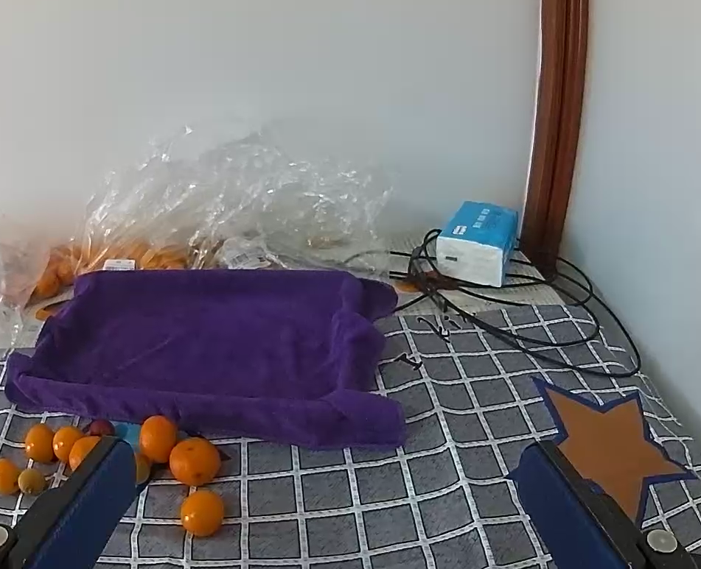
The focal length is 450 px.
How far is the surface at (131, 309) from me, looking through this camera (centimeters)? Digits only.
50.9
Now determine: the surface at (598, 268) or the surface at (667, 221), which is farther from the camera?
surface at (598, 268)
State how much farther from the camera the surface at (492, 271) is than the surface at (413, 393). Report lengths in centimeters. Digits only.
15.3
Determine the additional camera distance of the surface at (422, 199) over the surface at (217, 4). Report lengths in centimeters. Digits only.
18.3
